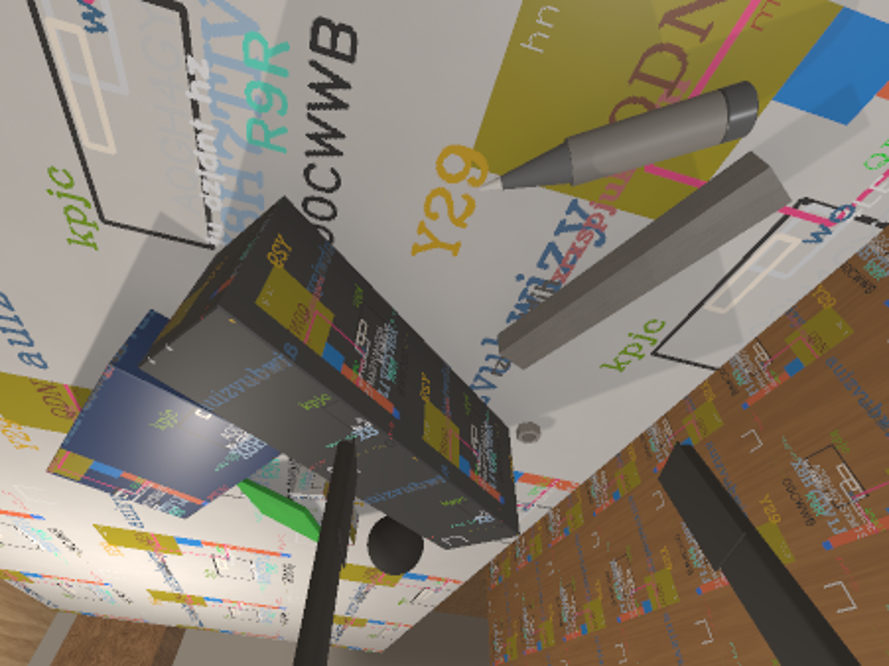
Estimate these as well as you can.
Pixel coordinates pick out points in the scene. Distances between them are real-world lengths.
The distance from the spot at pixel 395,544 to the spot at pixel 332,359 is 29.3cm.
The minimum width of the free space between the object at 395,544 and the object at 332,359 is 12.2cm.
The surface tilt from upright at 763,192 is 90°.
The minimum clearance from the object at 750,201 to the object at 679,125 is 1.6cm.
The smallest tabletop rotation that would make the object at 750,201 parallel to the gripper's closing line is 52°.
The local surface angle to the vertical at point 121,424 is 90°.
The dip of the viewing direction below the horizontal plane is 48°.
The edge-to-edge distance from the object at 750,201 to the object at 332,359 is 4.0cm.
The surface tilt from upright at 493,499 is 1°.
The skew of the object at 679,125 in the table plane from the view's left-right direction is 16°.
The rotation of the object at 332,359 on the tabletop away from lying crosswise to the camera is 56°.
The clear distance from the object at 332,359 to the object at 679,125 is 7.8cm.
